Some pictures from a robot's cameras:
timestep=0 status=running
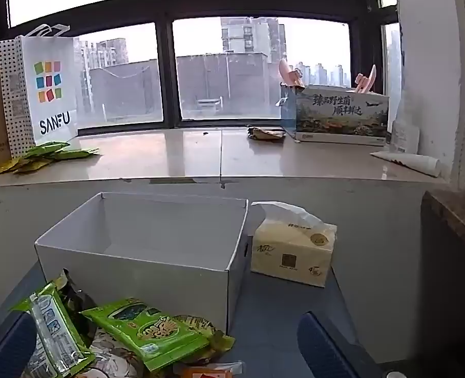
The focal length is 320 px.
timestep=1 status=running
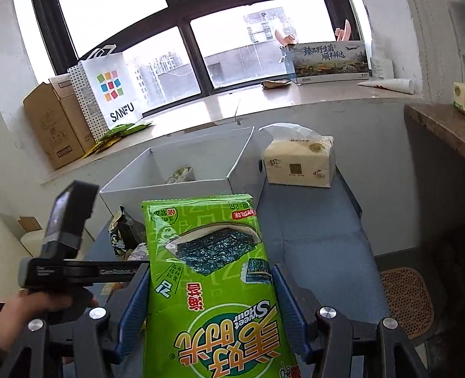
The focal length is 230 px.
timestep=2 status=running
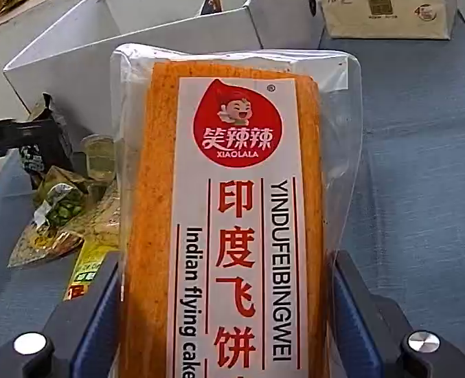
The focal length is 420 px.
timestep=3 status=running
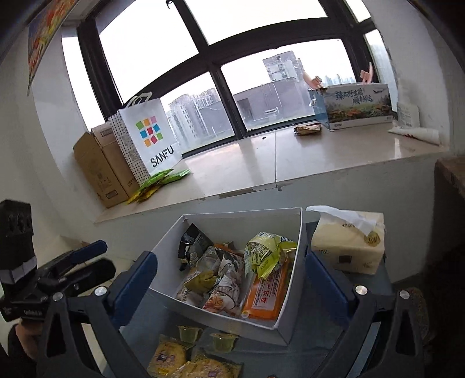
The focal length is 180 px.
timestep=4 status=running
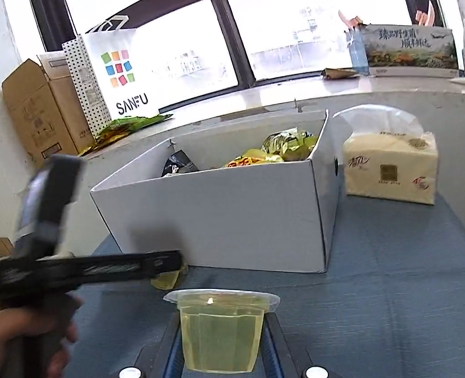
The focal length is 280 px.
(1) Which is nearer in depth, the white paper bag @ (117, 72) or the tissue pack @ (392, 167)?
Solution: The tissue pack.
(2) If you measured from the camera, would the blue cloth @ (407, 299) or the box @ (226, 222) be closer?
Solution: The blue cloth.
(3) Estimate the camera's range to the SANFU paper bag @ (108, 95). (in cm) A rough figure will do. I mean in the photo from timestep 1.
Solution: 85 cm.
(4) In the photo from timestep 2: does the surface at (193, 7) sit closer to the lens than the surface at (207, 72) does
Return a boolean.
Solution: False
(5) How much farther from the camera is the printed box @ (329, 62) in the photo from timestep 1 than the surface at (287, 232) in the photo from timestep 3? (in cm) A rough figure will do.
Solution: 35 cm.
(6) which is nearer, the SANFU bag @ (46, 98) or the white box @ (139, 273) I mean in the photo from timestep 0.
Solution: The white box.
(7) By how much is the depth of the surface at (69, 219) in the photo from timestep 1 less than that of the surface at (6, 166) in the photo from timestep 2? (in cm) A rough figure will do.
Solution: 33 cm.
